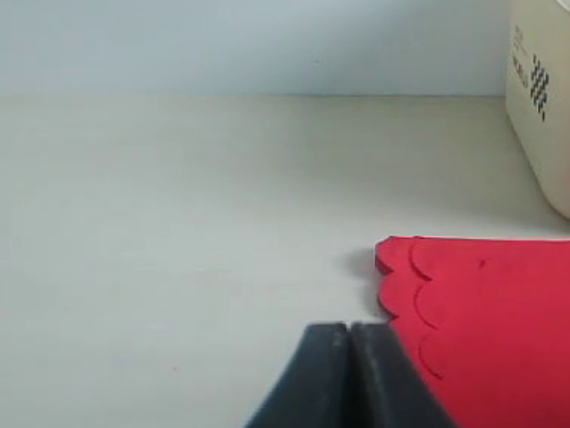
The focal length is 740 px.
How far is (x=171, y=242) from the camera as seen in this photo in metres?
0.481

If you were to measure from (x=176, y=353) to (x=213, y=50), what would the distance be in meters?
0.323

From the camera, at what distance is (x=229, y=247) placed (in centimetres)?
47.2

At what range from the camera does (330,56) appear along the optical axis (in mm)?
635

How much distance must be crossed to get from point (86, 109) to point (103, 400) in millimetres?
342

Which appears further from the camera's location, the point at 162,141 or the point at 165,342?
the point at 162,141

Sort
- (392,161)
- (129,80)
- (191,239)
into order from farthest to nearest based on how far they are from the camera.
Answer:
(129,80), (392,161), (191,239)

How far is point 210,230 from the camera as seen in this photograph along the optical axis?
490 millimetres

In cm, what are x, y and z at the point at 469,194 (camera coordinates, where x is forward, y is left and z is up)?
(50.7, -12.8, 1.3)

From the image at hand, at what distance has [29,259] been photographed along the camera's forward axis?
1.562ft

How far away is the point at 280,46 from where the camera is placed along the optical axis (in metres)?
0.632

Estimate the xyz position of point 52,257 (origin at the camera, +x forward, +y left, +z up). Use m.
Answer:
(0.475, 0.142, -0.026)

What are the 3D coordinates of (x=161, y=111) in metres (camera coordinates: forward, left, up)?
(0.648, 0.106, 0.089)

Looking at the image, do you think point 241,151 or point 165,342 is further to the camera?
point 241,151

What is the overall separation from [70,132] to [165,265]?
0.693 ft

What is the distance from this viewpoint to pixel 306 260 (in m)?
0.455

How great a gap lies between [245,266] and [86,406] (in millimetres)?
124

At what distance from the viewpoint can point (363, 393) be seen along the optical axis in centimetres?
9.4

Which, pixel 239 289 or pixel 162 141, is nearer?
pixel 239 289

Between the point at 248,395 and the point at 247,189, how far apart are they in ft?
0.637

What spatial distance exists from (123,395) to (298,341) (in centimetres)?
9.0

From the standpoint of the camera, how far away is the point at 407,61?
2.069 feet

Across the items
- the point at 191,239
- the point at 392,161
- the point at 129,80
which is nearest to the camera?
the point at 191,239
